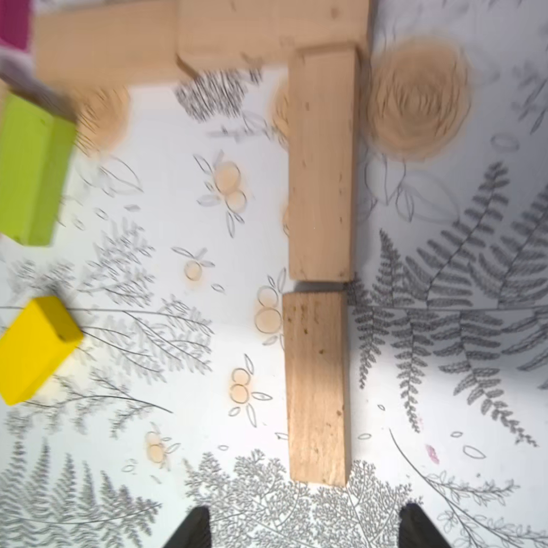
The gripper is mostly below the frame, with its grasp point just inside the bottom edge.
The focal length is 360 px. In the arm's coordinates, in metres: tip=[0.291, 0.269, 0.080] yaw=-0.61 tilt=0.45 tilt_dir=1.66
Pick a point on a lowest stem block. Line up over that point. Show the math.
Lowest stem block: pixel (317, 387)
Spot straight below the gripper: (342, 439)
Gap right in the image ≈ -0.011 m
Gap up in the image ≈ 0.019 m
Image right, in the arm's axes = (cos(yaw), sin(yaw)) = (cos(-0.61), sin(-0.61)) = (0.820, -0.573)
Image up, in the arm's axes = (-sin(yaw), cos(yaw)) = (0.573, 0.820)
Move = gap right · image right + gap up · image up = -0.011 · (0.820, -0.573) + 0.019 · (0.573, 0.820) = (0.002, 0.022) m
Goal = tip + move = (0.291, 0.269) + (0.002, 0.022) = (0.293, 0.291) m
Length of the move = √(0.002² + 0.022²) = 0.022 m
Lined up already (within 0.02 m)? 0.022 ≥ 0.02, so no
